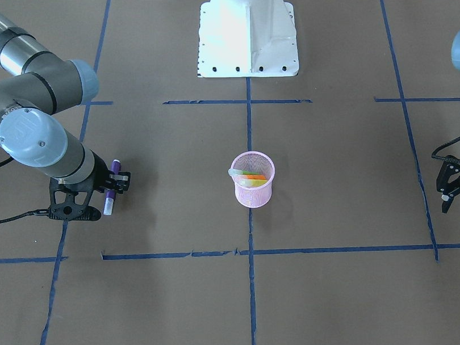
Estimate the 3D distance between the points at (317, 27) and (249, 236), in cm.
65.6
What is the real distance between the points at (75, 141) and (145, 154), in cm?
29.8
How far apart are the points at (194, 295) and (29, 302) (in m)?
0.323
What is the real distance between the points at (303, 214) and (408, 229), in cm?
23.5
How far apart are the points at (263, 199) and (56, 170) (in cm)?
40.9
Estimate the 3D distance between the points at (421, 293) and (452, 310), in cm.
6.9
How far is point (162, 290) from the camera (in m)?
0.790
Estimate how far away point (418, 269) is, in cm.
83.7
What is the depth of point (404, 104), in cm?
101.3
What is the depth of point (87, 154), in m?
0.658
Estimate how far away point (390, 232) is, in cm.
86.5
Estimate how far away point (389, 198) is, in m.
0.903
